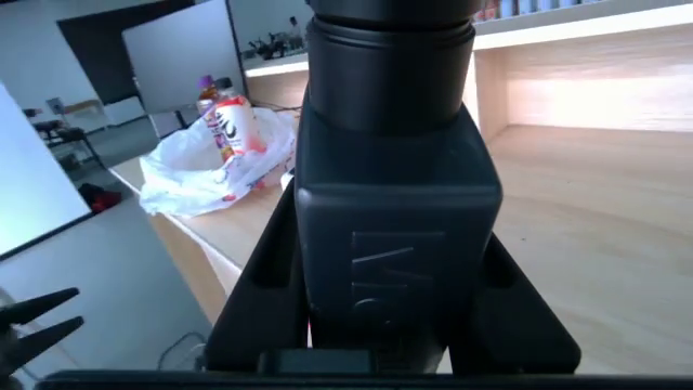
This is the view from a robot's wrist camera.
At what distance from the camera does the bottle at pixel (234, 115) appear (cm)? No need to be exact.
60
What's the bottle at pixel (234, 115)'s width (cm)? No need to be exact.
7
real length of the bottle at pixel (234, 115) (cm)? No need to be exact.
13
